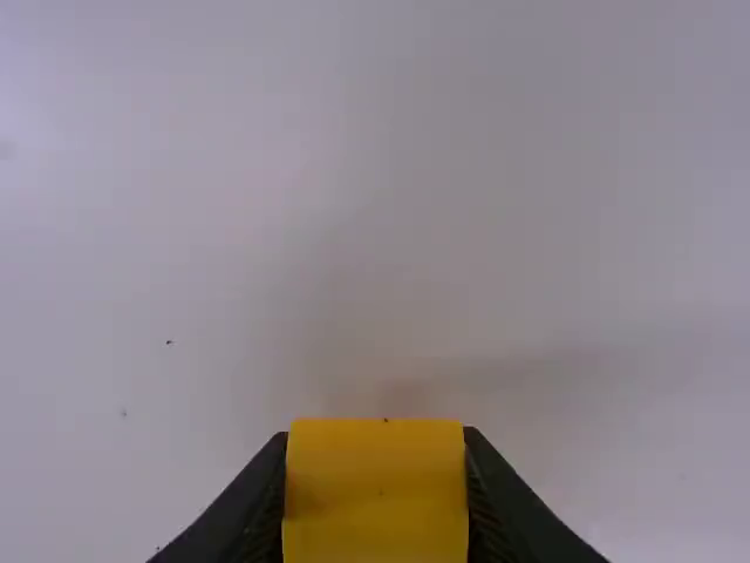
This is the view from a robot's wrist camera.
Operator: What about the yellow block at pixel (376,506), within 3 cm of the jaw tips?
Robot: yes
